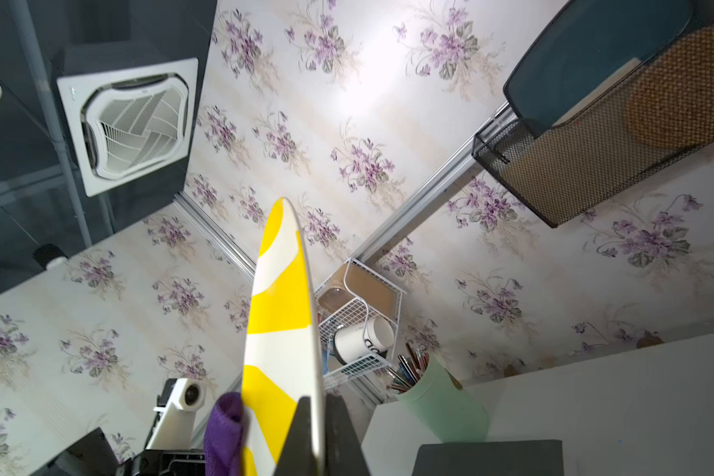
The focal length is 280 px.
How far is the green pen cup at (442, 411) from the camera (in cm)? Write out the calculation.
Real size ≈ 10.3 cm
Edges: (427, 427), (466, 389)
Size in pixels = √((466 − 427)² + (427 − 389)²) = 54 px
Distance from the camera = focal length × real size ÷ size in pixels = 280 × 10.3 ÷ 54 = 53.4 cm
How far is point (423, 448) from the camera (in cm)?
57.2
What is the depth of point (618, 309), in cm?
46.7
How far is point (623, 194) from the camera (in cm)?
40.4
